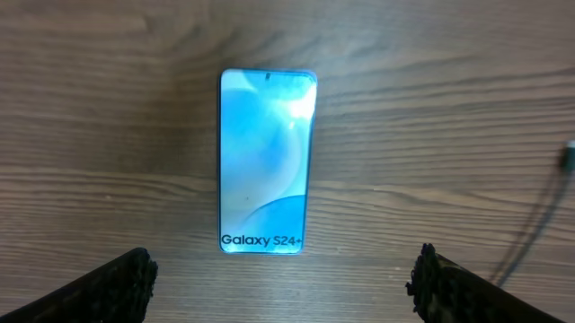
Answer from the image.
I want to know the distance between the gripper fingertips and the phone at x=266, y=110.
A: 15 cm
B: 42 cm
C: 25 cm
A
